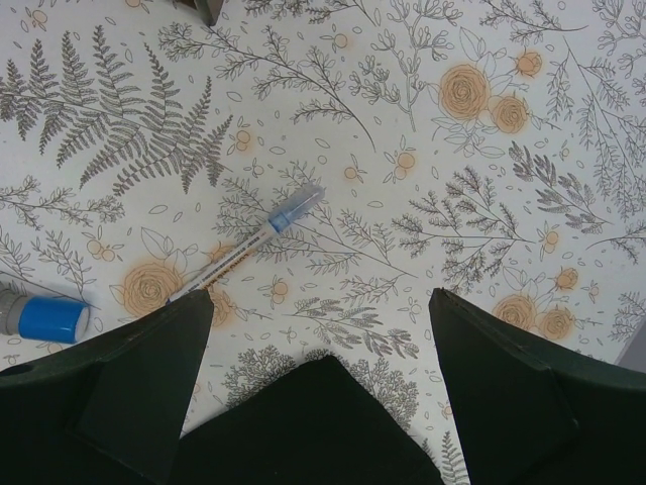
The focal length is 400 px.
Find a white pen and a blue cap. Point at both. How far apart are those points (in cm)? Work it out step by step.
White pen: pixel (310, 194), depth ≈ 27.7 cm
Blue cap: pixel (47, 318), depth ≈ 24.4 cm
Offset in the image plane ≈ 18.1 cm
Depth offset = 27.7 − 24.4 = 3.3 cm
Straight-line distance = √(offset in the image plane² + depth offset²) = √(18.1² + 3.3²) = 18.4 cm
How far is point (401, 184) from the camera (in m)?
0.29
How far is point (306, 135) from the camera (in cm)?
27.6
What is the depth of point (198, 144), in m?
0.27
